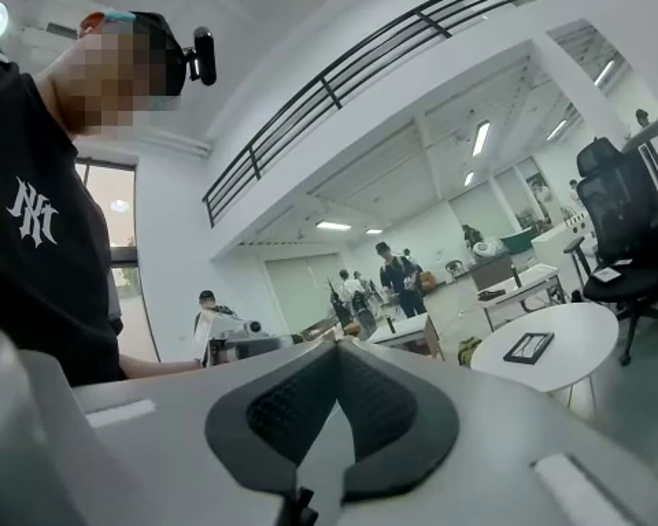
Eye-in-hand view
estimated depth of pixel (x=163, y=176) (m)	3.15
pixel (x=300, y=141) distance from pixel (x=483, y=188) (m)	6.06
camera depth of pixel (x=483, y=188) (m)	5.28
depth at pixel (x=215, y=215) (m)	3.59
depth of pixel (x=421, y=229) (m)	6.24
